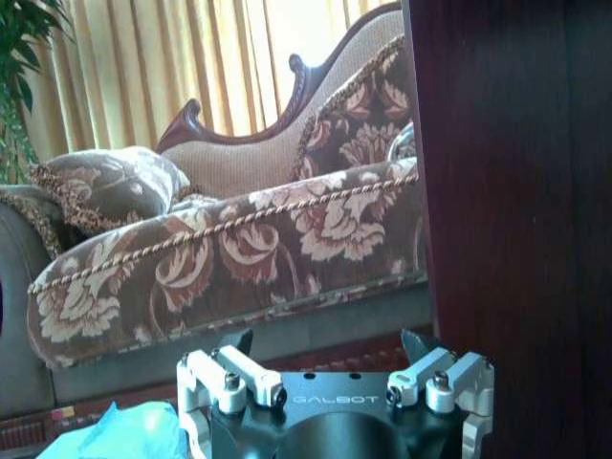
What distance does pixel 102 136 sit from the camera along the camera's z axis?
2.264 m

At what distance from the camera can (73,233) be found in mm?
856

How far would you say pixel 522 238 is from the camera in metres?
0.387

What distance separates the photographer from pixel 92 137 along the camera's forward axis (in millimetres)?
2265

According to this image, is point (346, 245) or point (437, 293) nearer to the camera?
point (437, 293)

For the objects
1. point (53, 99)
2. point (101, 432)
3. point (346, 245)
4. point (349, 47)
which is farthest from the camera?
point (53, 99)

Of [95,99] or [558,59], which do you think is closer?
[558,59]

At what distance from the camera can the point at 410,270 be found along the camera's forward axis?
67.7 cm

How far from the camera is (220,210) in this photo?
0.717 m

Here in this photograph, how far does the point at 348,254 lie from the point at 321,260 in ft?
0.194

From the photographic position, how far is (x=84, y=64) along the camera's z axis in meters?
2.168

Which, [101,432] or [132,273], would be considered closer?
[101,432]

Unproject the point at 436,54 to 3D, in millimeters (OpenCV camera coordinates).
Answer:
(156, -167, 378)

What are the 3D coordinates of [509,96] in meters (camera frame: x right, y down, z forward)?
(0.243, -0.127, 0.374)

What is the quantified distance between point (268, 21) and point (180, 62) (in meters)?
0.671

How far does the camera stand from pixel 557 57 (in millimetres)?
368

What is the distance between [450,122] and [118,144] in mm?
2522

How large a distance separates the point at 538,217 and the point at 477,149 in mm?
101

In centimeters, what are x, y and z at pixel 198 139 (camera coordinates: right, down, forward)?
(-59.2, -38.6, 165.6)

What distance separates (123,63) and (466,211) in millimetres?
2526

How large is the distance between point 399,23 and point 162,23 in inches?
64.58

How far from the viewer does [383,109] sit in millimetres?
1322

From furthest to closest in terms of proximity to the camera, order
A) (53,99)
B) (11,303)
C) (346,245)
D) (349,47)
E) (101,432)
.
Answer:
1. (53,99)
2. (349,47)
3. (11,303)
4. (346,245)
5. (101,432)
